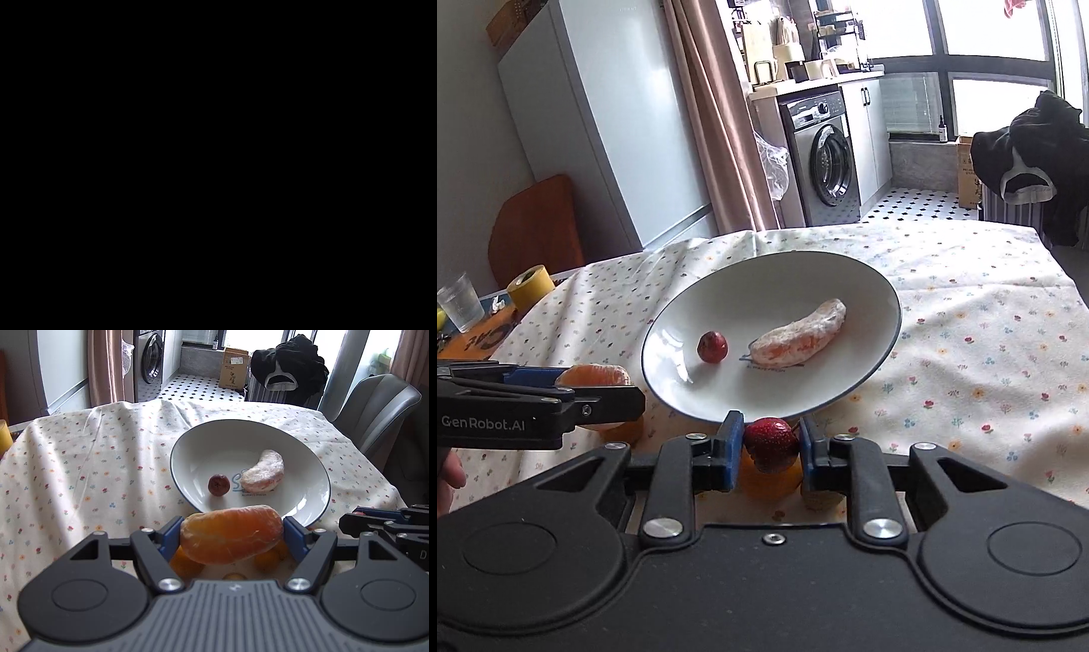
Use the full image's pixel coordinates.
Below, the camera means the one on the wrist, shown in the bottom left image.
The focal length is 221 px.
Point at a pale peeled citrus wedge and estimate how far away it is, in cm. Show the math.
Pixel: (262, 471)
Endpoints: (254, 465), (276, 486)
Apparent span = sqrt((276 - 254)^2 + (486 - 465)^2) = 30 px
Real span: about 4.2 cm
Depth = focal length * real span / apparent span = 221 * 4.2 / 30 = 30.9 cm
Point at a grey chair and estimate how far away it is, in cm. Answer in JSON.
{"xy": [377, 409], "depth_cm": 95.4}
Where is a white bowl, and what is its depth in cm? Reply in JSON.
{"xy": [184, 447], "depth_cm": 28.4}
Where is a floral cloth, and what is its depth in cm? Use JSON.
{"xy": [89, 462], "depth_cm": 27.0}
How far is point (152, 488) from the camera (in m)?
0.26
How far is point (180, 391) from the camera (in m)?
2.20
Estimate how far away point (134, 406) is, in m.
0.39
